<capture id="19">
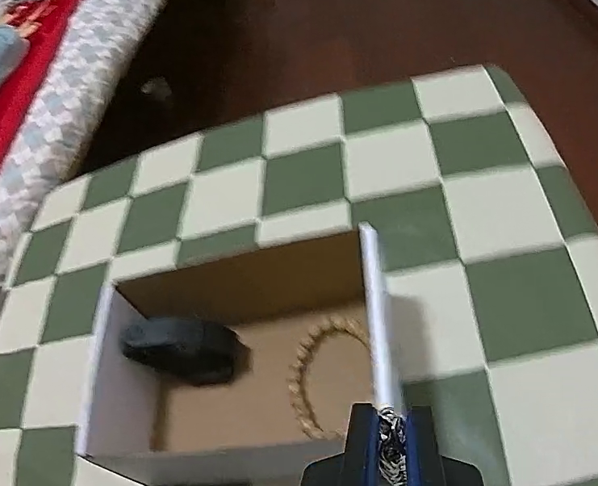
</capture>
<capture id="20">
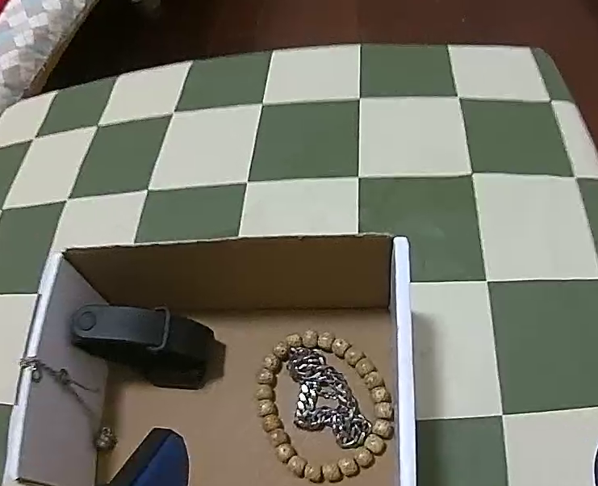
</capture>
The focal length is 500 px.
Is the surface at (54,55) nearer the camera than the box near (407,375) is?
No.
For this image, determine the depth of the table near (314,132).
35.9 cm.
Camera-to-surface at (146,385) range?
27.3 cm.
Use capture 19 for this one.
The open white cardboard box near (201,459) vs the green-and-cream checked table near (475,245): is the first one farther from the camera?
No.
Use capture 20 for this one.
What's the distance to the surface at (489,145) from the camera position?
33.1 cm.
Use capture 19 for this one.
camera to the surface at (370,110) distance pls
46.5 cm.
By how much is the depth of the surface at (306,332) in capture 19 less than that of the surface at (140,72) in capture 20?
10.8 cm.
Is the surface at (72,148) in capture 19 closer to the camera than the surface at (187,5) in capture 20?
Yes.
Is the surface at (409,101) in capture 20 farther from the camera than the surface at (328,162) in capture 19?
No.
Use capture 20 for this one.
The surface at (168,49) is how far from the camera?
125.1 cm.
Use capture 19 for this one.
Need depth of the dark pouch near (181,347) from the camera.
30.5 cm.
